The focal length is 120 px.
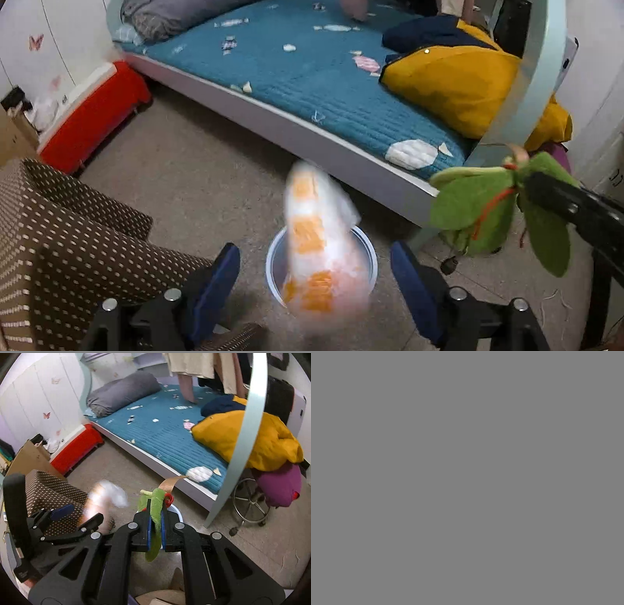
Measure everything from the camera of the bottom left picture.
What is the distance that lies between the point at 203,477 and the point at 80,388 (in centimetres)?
190.7

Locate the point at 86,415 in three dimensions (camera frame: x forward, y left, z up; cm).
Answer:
(137.7, 101.4, 83.2)

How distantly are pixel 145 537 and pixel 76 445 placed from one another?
1.634 metres

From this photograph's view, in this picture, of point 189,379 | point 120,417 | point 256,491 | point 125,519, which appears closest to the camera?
point 256,491

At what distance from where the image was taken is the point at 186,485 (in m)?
0.495

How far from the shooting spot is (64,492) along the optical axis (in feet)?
1.398

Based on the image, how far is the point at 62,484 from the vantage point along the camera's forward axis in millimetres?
422

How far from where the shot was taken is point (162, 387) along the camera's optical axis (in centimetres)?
141.0

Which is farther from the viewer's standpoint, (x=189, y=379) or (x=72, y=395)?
(x=72, y=395)

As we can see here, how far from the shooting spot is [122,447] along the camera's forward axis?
2.954ft

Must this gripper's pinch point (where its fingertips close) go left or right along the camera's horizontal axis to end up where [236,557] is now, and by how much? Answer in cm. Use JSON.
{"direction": "right", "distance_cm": 4.6}

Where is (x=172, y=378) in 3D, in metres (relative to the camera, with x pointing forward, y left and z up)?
(1.312, -0.230, 1.353)

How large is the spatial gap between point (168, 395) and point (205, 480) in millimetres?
1129

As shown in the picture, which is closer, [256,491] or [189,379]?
[256,491]

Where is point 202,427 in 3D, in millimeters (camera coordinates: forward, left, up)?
(445, -190, 185)

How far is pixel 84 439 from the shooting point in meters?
1.324

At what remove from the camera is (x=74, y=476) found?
1.335 m

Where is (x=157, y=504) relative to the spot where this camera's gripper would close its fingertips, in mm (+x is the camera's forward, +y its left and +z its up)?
(-19, 0, 7)

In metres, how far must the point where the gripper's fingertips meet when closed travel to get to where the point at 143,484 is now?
0.887

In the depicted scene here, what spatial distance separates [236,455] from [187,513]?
656 mm

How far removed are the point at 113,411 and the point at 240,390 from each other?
118.0 centimetres

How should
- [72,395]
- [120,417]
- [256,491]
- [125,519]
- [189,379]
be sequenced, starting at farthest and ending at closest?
[72,395] → [120,417] → [125,519] → [189,379] → [256,491]

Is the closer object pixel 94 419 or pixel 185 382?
pixel 185 382

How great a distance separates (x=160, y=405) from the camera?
3.128 feet

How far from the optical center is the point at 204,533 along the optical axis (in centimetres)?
65.9

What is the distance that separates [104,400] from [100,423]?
0.264 m

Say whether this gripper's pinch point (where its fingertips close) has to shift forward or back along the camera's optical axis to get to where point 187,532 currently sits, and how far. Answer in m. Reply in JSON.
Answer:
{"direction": "back", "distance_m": 0.057}
